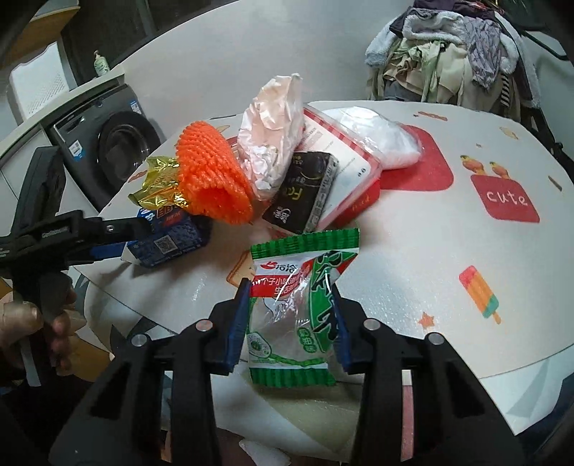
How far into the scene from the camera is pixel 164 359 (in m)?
0.061

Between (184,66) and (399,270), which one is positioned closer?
(399,270)

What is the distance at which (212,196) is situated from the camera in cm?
14.8

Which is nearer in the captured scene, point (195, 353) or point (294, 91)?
point (195, 353)

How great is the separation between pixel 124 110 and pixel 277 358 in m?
1.325

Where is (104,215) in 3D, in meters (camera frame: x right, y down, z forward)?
(-0.383, -0.029, 0.346)

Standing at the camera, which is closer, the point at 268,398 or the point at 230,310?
the point at 230,310

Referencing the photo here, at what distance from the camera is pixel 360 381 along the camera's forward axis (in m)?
0.106

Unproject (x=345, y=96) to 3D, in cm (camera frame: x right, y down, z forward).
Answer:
(30.4, -69.7, 97.5)

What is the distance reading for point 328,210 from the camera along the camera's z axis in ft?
0.509

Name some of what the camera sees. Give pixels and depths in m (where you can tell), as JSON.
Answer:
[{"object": "pink plastic bag", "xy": [273, 133], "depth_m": 0.168}, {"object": "washing machine", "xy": [118, 143], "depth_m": 0.859}, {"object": "black packet", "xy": [305, 194], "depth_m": 0.155}, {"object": "clear white bag", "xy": [377, 136]}]

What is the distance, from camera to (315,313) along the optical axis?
0.100 meters

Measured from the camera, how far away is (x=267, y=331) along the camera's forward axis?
10.4 cm

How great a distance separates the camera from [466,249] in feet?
0.456

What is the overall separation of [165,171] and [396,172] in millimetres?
247

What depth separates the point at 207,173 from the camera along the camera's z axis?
145 millimetres

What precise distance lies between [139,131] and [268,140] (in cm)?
117.2

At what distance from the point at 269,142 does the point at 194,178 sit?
0.066 metres
